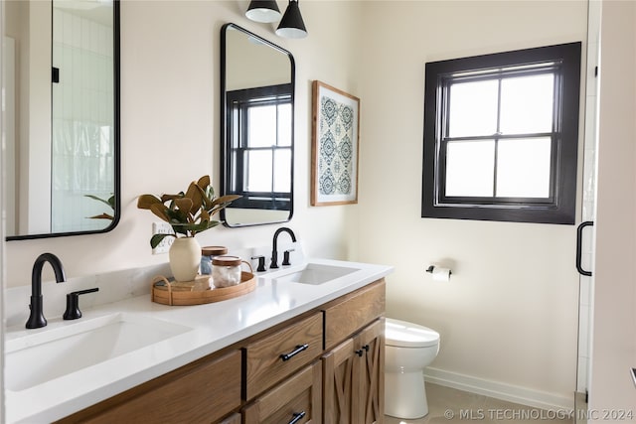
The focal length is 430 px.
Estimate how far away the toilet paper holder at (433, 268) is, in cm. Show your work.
Edge pixels: (425, 269), (452, 271)
Real size ~ 17.4 cm
Apparent size = sqrt((452 - 425)**2 + (271 - 269)**2) = 27 px
Depth = focal length * real size / apparent size = 430 * 17.4 / 27 = 277.1 cm
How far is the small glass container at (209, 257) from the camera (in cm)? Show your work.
Edge pixels: (209, 246), (209, 274)
Real size ~ 11.1 cm
Apparent size = 274 - 246 = 28 px
Depth = focal length * real size / apparent size = 430 * 11.1 / 28 = 170.5 cm
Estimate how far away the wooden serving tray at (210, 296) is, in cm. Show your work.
Edge pixels: (151, 294), (256, 285)
Real size ~ 35.6 cm
Apparent size = sqrt((256 - 151)**2 + (294 - 285)**2) = 105 px
Depth = focal length * real size / apparent size = 430 * 35.6 / 105 = 145.8 cm
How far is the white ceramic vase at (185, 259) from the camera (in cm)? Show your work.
Edge pixels: (184, 237), (184, 282)
Real size ~ 15.8 cm
Apparent size = 282 - 237 = 45 px
Depth = focal length * real size / apparent size = 430 * 15.8 / 45 = 151.0 cm
